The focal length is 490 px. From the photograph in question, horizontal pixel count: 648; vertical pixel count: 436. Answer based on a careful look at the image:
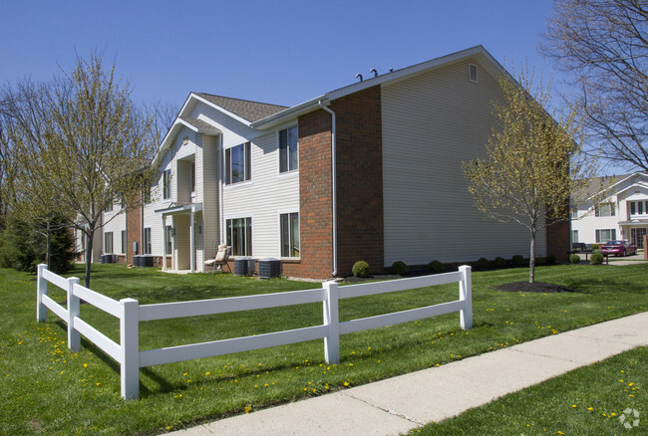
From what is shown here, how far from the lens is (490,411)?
423 centimetres

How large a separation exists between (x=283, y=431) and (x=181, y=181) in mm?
20215

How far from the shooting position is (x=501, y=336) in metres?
7.13

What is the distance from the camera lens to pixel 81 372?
563 centimetres

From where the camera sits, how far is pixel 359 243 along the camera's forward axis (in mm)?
15180

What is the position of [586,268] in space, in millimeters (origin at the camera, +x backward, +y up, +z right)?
(-17844, -1828, 9538)

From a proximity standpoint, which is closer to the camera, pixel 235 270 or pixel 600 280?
pixel 600 280

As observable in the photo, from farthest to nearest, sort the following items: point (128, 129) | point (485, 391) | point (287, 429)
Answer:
point (128, 129) > point (485, 391) > point (287, 429)

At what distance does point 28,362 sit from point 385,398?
4576mm

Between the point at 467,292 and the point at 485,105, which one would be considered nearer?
the point at 467,292

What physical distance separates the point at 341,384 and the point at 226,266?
15.4 m

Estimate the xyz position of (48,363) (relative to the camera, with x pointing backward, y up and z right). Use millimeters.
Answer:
(-6102, -1813, -3422)

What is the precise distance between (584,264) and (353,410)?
65.5ft

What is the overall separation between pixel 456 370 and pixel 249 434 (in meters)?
2.72

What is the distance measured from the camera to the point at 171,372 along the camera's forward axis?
5.62 meters

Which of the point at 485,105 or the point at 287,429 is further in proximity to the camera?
the point at 485,105

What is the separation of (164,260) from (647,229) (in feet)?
151

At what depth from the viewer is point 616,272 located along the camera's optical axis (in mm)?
16203

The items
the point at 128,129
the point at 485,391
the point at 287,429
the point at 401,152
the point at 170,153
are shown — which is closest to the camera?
the point at 287,429

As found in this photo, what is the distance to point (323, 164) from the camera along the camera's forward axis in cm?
1501

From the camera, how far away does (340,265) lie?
14.7 metres

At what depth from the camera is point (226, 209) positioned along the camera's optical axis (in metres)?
20.3

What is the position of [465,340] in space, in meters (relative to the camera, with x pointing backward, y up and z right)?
(-6.88, -1.72, 1.98)
